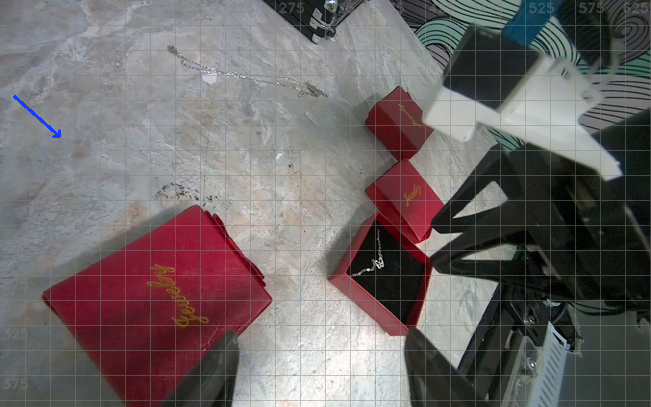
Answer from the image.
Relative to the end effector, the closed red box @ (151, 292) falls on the left.
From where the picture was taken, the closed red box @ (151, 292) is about 13.3 cm away.
